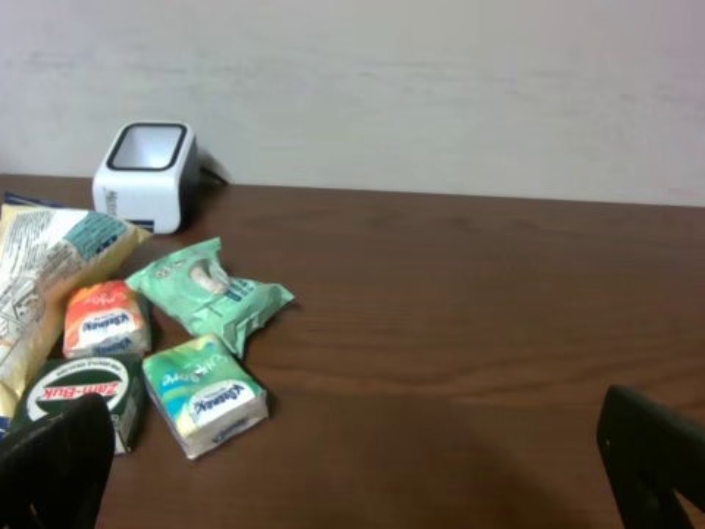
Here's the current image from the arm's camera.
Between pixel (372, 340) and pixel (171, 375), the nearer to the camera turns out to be pixel (171, 375).
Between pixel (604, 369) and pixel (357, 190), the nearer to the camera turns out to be pixel (604, 369).
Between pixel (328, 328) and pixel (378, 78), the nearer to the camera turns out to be pixel (328, 328).
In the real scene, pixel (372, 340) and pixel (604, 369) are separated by 6.6 inches, point to point.
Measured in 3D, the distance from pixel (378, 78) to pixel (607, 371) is 15.2 inches.
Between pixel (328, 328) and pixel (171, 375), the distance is 5.0 inches.
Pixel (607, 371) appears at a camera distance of 13.3 inches.
